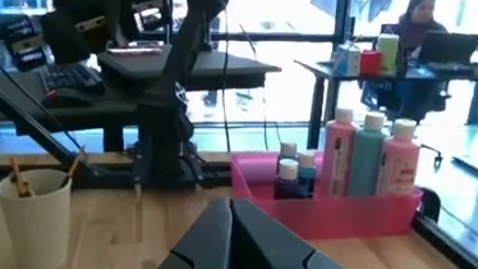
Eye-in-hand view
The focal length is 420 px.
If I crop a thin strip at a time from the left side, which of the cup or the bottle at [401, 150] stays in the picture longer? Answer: the bottle
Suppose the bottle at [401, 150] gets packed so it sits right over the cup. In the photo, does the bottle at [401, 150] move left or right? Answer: left
